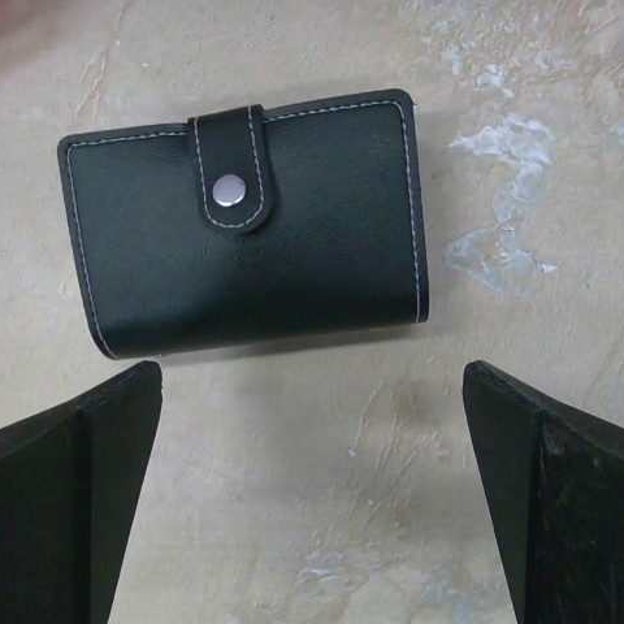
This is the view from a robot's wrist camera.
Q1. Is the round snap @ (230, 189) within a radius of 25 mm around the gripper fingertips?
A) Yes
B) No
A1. B

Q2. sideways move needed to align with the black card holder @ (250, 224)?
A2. Left 1.7 cm

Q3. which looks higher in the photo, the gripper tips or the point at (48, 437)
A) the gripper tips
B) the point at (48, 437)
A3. A

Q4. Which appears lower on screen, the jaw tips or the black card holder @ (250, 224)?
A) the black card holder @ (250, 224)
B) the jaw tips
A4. B

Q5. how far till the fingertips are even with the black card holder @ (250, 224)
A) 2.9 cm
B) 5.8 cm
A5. A

